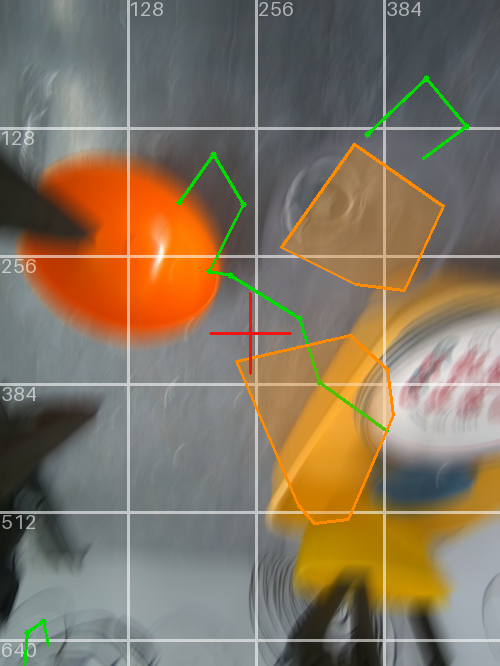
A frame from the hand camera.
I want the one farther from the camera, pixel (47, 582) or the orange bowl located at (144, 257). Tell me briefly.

It's pixel (47, 582).

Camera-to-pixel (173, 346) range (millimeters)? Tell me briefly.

I'd estimate 279 mm.

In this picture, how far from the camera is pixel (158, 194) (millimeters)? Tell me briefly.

That's 166 mm.

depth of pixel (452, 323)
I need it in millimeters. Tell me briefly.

It's roughly 215 mm from the lens.

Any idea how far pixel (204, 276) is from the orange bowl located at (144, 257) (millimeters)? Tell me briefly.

It's about 60 mm.

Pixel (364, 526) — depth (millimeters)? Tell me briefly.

Close to 245 mm.

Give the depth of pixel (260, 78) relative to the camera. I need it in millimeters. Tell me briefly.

About 160 mm.

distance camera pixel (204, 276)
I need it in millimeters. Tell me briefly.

Roughly 188 mm.

